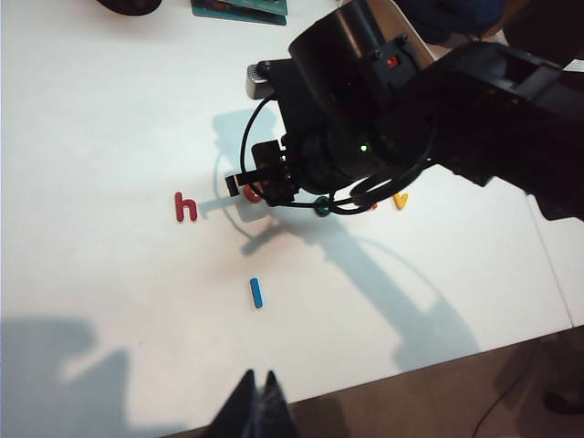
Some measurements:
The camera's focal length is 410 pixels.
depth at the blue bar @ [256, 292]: 0.44 metres
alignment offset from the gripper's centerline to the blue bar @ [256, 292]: left 0.04 metres and down 0.20 metres
